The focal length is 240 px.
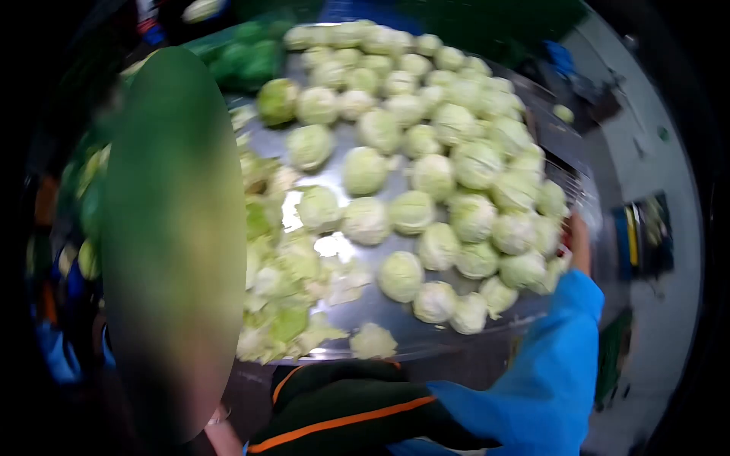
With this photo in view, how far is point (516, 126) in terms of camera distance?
1.816 feet

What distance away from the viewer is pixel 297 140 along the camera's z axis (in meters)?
0.48

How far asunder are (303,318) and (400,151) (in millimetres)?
465

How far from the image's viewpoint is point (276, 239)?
1.517 ft

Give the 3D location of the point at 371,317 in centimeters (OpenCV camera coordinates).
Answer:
(-0.9, 22.0, 51.7)

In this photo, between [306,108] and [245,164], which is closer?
[245,164]

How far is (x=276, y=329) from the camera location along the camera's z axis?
1.494 ft

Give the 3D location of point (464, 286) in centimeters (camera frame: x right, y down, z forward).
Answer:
(25.1, 17.6, 60.8)

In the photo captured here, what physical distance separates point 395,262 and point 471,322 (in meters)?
0.24

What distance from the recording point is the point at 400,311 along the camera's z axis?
0.53 metres

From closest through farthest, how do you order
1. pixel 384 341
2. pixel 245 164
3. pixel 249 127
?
pixel 245 164 < pixel 384 341 < pixel 249 127

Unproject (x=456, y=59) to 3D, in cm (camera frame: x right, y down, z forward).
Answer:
(30.1, -60.7, 66.8)

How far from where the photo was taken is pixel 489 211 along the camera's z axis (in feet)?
1.47

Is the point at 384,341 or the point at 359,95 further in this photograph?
the point at 359,95

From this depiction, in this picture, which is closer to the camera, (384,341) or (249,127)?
(384,341)

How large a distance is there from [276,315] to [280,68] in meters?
0.69

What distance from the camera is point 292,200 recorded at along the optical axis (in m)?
0.55

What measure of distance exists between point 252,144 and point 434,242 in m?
0.51

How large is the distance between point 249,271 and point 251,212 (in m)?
0.12

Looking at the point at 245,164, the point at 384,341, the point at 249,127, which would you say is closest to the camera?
the point at 245,164

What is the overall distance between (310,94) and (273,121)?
0.12 m

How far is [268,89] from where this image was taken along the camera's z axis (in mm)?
472

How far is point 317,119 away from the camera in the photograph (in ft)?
1.78
